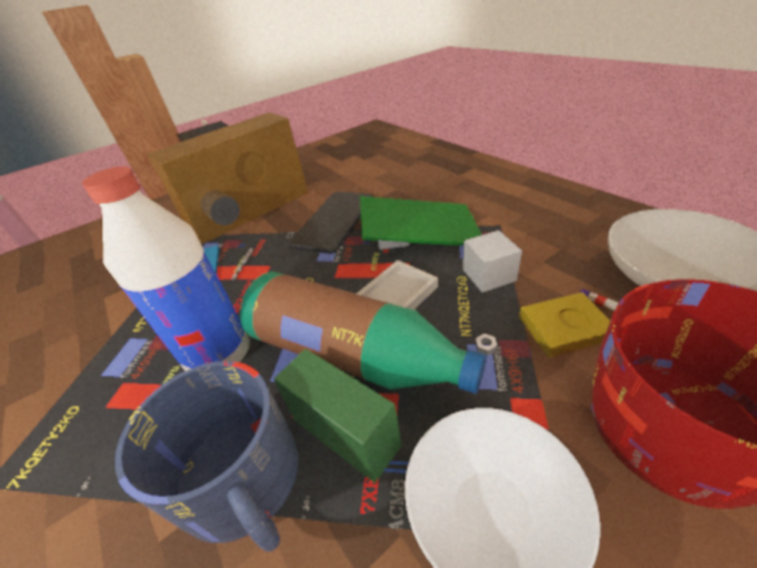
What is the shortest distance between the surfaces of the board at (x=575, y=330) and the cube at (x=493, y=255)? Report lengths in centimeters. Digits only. 4.5
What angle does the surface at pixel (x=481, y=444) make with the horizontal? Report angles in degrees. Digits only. 38
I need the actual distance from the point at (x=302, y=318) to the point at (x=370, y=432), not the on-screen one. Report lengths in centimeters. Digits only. 11.6
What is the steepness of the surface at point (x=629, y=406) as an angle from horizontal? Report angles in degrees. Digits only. 88
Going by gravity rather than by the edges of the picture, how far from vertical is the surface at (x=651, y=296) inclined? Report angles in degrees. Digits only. 1
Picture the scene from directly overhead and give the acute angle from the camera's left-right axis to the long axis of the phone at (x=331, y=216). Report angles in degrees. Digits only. 70
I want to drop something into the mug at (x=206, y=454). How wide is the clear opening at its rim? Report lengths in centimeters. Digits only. 8.4
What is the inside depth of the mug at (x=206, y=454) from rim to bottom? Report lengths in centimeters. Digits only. 6.9
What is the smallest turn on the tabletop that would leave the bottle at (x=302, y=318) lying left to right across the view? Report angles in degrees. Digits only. 27
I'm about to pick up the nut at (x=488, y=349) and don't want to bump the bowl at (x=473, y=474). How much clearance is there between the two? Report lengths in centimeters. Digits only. 7.5
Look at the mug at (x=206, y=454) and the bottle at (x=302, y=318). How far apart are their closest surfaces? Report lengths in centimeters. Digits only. 4.9
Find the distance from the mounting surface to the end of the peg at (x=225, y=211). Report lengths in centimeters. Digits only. 3.2
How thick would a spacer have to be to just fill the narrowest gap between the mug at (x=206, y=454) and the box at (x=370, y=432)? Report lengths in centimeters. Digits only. 0.7
